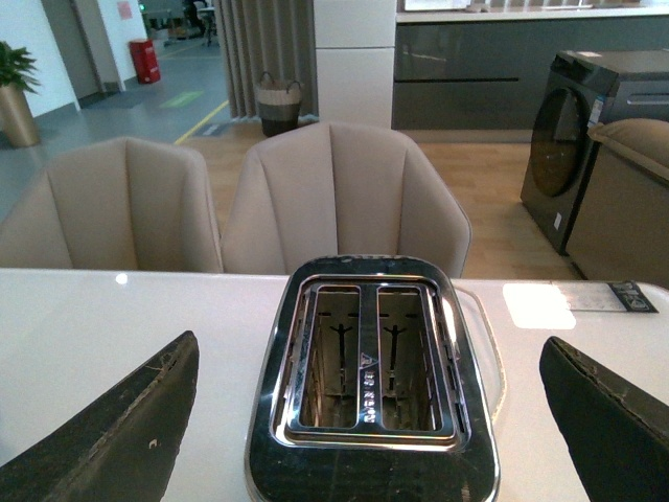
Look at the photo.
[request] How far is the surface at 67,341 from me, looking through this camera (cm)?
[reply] 60
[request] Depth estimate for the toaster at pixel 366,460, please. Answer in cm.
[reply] 23
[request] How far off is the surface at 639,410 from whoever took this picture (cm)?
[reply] 7
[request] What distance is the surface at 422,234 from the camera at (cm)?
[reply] 87
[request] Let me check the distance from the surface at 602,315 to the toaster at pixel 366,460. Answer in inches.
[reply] 22
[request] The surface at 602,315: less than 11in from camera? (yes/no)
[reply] no
